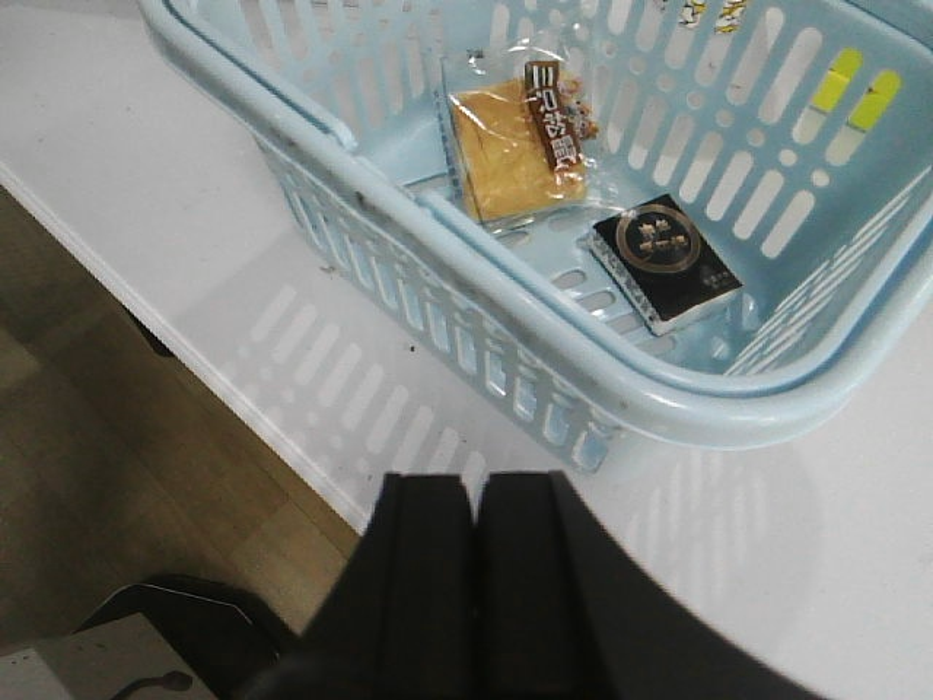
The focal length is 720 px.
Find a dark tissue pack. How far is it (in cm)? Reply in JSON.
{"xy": [649, 247], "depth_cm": 41.1}
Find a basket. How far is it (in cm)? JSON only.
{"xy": [785, 127], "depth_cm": 35.7}
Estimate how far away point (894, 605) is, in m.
0.357
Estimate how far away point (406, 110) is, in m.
0.471
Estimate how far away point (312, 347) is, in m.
0.417
